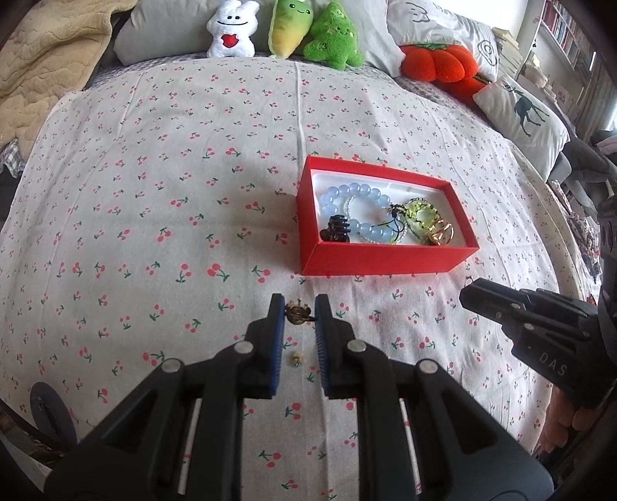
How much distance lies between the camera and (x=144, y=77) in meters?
0.280

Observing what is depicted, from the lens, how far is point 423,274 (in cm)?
22.3

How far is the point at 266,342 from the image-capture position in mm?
76

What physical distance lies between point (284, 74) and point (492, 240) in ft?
1.428

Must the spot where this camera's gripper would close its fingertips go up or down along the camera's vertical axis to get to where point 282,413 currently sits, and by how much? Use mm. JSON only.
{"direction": "down", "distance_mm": 87}

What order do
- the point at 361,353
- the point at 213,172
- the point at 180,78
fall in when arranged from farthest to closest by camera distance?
the point at 180,78 > the point at 213,172 > the point at 361,353

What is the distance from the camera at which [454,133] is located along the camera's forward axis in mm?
398

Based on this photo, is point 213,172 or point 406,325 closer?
point 406,325

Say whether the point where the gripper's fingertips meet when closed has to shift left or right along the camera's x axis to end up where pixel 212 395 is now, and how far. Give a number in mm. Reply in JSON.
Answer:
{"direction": "left", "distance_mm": 23}

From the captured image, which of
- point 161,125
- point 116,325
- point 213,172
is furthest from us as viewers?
point 161,125

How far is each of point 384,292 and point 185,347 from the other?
0.574 ft

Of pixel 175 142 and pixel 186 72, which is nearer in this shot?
pixel 175 142

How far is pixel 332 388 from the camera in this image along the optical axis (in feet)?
0.203

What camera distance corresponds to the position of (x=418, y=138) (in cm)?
36.0

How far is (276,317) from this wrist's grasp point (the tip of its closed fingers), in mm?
39

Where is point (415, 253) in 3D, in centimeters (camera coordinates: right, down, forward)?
(9.8, 0.9, 18.1)

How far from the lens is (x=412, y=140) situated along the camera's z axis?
1.159 feet

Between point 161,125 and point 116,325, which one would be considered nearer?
point 116,325

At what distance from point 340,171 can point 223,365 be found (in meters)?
0.198

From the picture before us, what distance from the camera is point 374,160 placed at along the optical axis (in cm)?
28.5

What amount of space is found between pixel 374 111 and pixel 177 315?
1.308ft

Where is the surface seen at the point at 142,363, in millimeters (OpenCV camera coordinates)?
(-118, 91, 133)

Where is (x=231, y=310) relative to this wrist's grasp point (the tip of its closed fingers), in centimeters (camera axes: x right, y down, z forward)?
(-5.1, 1.6, 4.0)

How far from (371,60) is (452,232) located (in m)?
0.660

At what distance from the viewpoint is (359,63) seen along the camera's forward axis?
1.580 ft

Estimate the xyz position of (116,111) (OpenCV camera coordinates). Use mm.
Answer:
(-312, -226, 269)

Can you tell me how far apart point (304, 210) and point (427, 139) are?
0.329 metres
